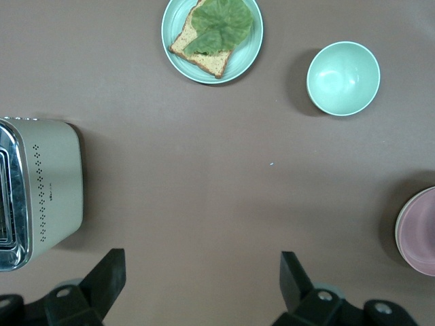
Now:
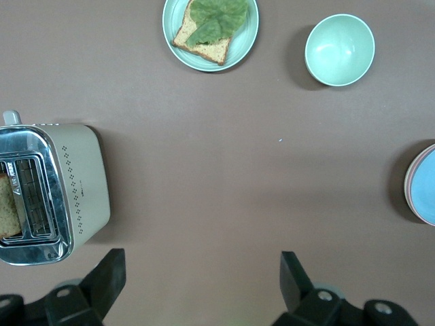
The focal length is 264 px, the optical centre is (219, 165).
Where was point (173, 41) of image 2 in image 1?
[171, 47]
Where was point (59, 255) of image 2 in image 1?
[14, 263]
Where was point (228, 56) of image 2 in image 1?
[227, 69]
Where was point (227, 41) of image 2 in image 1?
[227, 54]
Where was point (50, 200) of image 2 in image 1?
[11, 202]
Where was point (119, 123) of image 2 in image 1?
[104, 125]
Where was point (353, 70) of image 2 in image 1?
[355, 100]
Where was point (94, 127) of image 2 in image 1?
[76, 126]
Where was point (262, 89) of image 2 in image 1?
[259, 109]
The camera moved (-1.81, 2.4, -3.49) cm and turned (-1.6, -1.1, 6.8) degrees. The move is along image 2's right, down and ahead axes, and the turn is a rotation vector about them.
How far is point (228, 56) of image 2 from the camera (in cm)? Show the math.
Same point in image 1: (227, 69)
Lens distortion: small
With the camera's turn undone = (227, 69) rotated by (1.6, 1.1, -6.8) degrees = (220, 60)
Parallax in x = 220 − 228 = -8 px, too small to triangulate
Estimated depth ≈ 56.3 cm
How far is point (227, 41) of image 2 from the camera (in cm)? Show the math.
Same point in image 1: (227, 54)
Lens distortion: small
With the camera's turn undone = (227, 54) rotated by (1.6, 1.1, -6.8) degrees = (218, 45)
Parallax in x = 218 − 227 = -9 px, too small to triangulate
Estimated depth ≈ 54.5 cm
